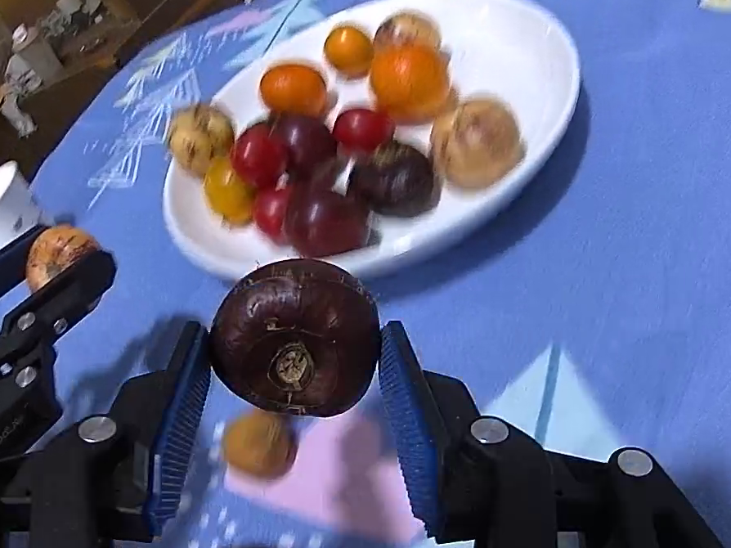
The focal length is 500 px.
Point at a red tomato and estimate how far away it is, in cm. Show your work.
Location: (358, 128)
Endpoints: (333, 128), (393, 132)
Apparent span = √((393 - 333)² + (132 - 128)²) = 60 px
True span ≈ 3.3 cm
Depth = focal length × true span / apparent span = 500 × 3.3 / 60 = 27.5 cm
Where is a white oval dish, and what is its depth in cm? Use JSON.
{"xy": [508, 47], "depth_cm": 28.2}
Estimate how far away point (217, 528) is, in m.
0.180
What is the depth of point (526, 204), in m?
0.221
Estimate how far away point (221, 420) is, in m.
0.219
